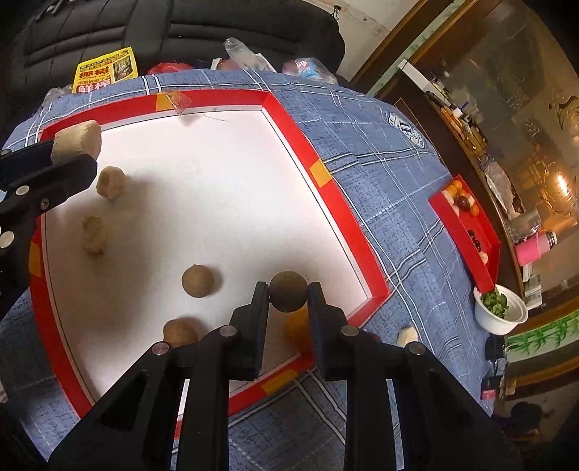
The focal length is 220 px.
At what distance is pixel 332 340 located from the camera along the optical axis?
7.2cm

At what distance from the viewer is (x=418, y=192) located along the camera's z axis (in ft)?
1.154

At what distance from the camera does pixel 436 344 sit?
229 millimetres

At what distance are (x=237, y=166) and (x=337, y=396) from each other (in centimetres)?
22.6

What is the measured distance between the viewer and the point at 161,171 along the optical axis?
161 millimetres

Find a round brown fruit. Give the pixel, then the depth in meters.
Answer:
(288, 296), 0.108 meters

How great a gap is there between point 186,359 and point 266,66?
0.882 meters

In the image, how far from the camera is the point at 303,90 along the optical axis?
0.308 meters

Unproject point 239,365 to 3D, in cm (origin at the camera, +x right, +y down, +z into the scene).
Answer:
(-1.5, 4.2, 6.2)

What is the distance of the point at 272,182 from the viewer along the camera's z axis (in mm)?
206

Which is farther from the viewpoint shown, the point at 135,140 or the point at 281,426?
the point at 135,140

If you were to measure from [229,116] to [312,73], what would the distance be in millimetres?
704

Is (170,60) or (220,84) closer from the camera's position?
(220,84)

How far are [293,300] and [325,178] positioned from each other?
140 millimetres

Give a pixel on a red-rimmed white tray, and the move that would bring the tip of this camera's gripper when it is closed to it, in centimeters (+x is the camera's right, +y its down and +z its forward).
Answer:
(328, 203), offset (4.0, -6.9, 8.8)

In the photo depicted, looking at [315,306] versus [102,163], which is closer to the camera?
[315,306]

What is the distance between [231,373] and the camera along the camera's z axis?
0.061 metres

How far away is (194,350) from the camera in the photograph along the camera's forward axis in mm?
67

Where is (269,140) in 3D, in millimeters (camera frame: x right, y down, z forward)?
(-19, -105, 229)
